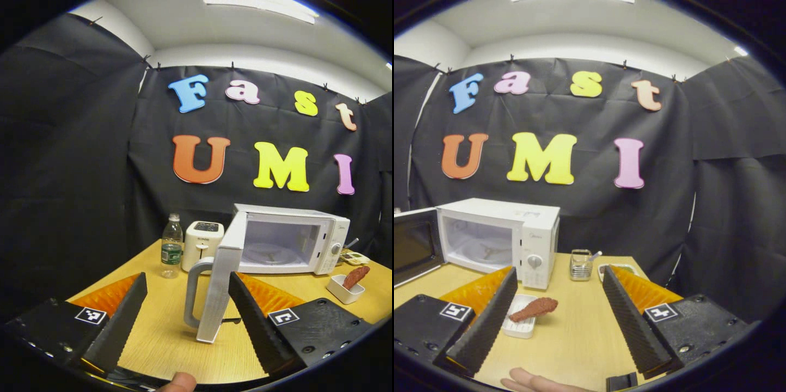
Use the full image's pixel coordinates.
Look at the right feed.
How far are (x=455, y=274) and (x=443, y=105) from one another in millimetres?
1215

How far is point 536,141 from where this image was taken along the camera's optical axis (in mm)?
882

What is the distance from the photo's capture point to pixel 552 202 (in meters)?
0.894

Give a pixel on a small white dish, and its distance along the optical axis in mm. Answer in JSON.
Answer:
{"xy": [519, 325], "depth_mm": 264}

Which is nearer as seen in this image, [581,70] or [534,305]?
[534,305]

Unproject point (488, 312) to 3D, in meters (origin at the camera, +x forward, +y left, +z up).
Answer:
(0.062, 0.051, -0.073)

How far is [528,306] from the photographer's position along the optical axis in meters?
0.302

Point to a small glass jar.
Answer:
(579, 265)

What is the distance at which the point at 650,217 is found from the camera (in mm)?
948

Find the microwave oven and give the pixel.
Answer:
[502, 243]

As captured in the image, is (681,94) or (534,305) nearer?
(534,305)

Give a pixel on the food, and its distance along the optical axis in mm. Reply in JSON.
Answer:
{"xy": [534, 308], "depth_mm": 289}

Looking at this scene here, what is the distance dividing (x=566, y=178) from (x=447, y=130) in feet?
2.827

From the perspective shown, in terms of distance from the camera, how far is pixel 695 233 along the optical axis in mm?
886

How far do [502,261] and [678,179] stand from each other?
39.68 inches

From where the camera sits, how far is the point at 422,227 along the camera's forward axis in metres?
0.340

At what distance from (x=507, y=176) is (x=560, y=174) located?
28.5 cm

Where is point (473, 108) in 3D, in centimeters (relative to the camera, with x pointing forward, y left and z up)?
(78.3, 69.4, 64.6)

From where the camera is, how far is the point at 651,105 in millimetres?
939

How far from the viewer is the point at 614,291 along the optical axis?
0.373ft

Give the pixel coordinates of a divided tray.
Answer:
[625, 267]

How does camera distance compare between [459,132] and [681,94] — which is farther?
[681,94]
